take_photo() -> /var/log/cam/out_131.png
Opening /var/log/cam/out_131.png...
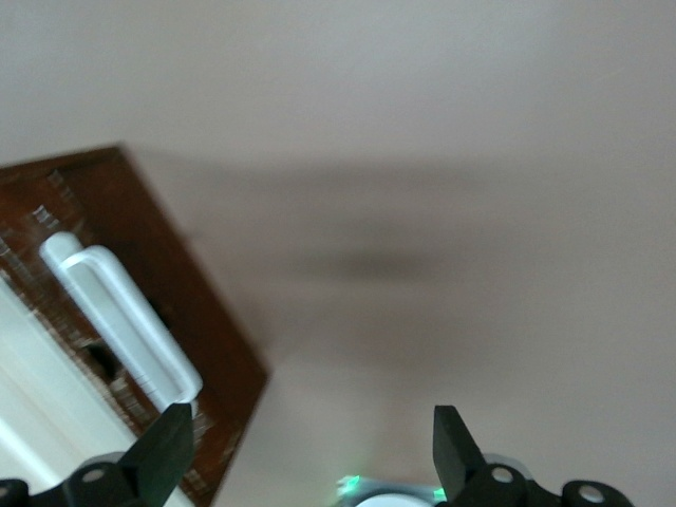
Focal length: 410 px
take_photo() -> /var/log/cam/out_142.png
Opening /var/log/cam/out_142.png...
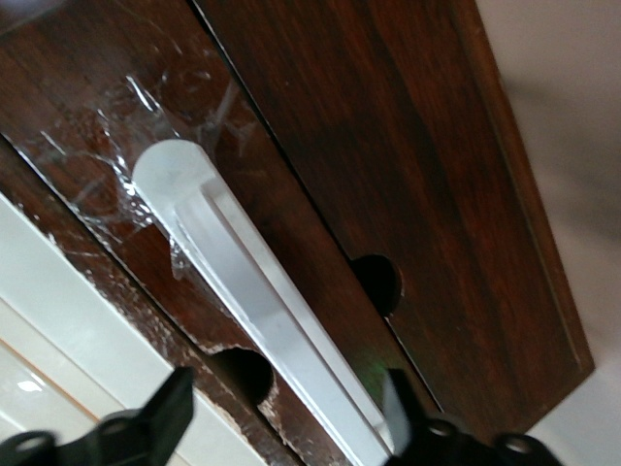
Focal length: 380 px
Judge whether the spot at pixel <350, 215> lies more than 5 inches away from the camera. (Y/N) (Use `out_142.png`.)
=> Y.
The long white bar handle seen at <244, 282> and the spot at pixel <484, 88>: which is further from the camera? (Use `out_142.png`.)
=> The spot at pixel <484, 88>.
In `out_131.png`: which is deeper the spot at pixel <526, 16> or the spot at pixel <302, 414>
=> The spot at pixel <302, 414>.
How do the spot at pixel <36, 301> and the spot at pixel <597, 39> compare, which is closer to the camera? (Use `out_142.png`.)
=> The spot at pixel <597, 39>.
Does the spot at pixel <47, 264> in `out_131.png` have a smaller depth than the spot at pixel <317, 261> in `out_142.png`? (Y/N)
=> N.
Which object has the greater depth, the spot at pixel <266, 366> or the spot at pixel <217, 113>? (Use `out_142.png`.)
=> The spot at pixel <266, 366>.
